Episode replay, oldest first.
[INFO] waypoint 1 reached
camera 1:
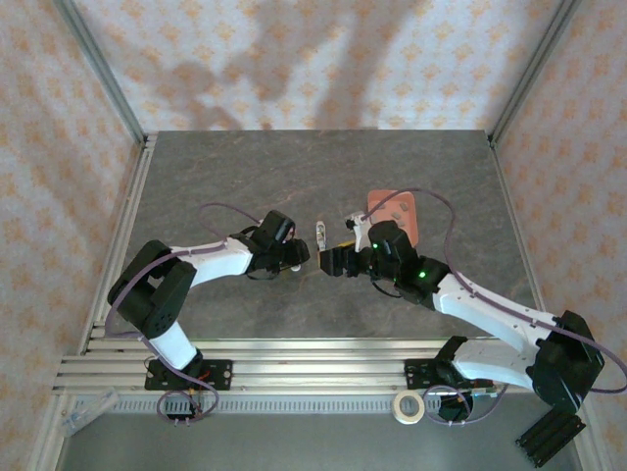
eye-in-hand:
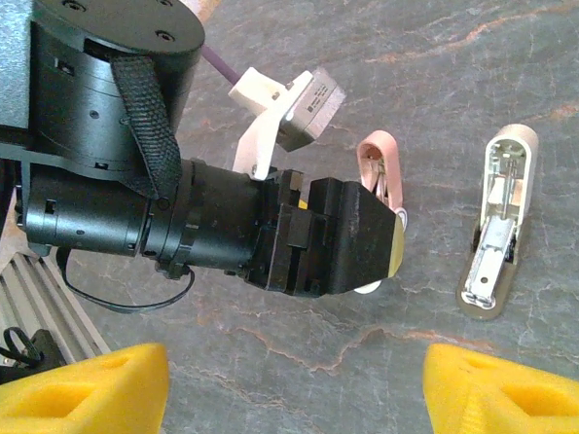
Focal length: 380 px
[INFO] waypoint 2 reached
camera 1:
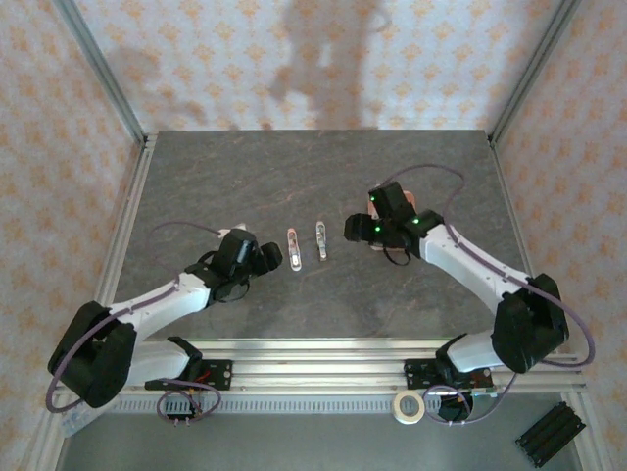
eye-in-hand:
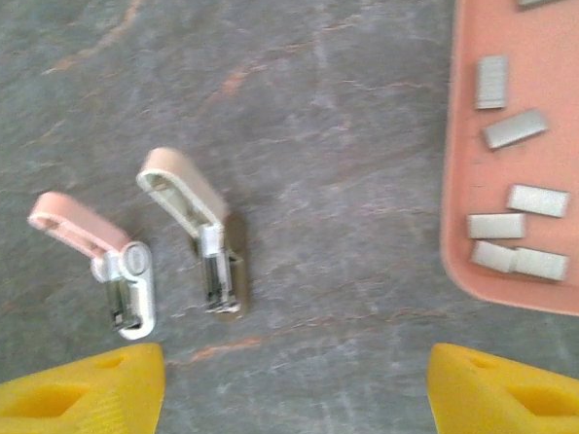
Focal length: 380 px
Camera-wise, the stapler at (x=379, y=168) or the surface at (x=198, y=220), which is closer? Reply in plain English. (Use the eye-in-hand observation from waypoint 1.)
Should be the surface at (x=198, y=220).
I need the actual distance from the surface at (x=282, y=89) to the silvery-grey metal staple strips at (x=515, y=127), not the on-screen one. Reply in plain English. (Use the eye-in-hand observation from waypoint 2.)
Around 13.2 centimeters.
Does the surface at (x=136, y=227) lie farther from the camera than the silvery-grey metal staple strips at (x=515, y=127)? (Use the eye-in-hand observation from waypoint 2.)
Yes.
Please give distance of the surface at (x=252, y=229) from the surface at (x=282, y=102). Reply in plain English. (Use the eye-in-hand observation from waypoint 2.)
Straight line: 8.1 centimeters.
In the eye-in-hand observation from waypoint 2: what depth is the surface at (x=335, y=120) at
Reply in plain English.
Roughly 22.4 centimeters.
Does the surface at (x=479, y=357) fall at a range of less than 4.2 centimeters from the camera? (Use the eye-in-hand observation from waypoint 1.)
No.
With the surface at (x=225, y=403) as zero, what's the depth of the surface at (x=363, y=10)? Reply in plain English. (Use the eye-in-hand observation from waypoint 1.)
by 12.0 centimeters
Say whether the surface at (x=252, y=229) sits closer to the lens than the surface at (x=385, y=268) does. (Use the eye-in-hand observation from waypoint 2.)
No.
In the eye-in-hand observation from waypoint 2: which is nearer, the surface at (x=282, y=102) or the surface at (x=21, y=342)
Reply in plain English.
The surface at (x=282, y=102), it seems.
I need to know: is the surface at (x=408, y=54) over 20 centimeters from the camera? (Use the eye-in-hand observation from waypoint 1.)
Yes.
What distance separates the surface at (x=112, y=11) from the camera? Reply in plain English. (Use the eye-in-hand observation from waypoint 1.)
Roughly 12.6 centimeters.
